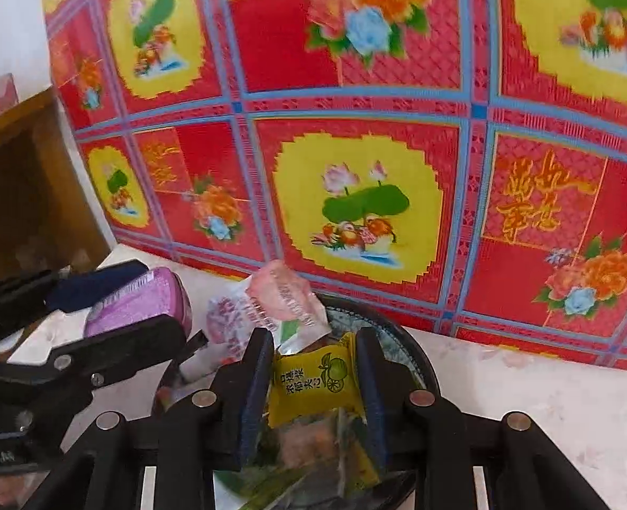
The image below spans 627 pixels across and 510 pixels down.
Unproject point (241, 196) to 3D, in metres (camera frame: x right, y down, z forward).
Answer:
(-0.056, -0.045, 0.247)

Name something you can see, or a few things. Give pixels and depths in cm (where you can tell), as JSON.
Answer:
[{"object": "purple tin", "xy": [141, 302], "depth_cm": 12.8}, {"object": "wooden cabinet", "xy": [19, 193]}, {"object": "yellow candy packet", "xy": [313, 384], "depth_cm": 11.1}]

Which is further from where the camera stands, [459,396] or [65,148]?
[65,148]

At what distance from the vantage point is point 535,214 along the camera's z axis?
15.0cm

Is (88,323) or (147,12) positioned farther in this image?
(147,12)

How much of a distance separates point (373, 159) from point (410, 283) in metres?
0.09

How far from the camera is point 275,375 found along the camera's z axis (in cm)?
11.4

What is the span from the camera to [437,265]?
203 mm

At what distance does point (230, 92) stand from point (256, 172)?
61 mm

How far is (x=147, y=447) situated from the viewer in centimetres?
6.3

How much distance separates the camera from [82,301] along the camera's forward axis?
13.7 centimetres

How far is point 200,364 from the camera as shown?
0.20 metres

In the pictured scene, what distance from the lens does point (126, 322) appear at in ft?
0.40

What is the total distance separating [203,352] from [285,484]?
11.6cm

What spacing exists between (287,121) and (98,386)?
0.17m

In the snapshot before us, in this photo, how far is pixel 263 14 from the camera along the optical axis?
14.7cm

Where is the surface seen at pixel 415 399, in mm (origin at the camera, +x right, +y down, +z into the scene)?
(27, 38, 78)

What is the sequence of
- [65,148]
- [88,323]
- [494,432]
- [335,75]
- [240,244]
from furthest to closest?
[65,148]
[240,244]
[335,75]
[88,323]
[494,432]
